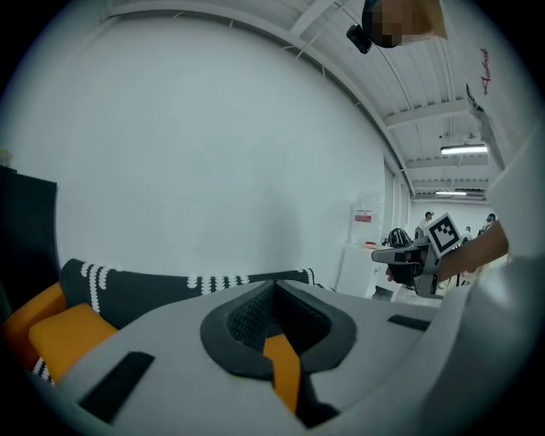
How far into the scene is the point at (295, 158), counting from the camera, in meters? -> Its depth is about 0.824 m.
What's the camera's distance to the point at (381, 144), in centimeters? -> Estimated at 171.7 cm.
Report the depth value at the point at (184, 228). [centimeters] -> Looks like 53.7 cm.
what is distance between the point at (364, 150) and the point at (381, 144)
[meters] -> It's about 0.949 m.
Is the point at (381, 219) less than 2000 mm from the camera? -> Yes
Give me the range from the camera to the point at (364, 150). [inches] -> 52.9 in from the camera.
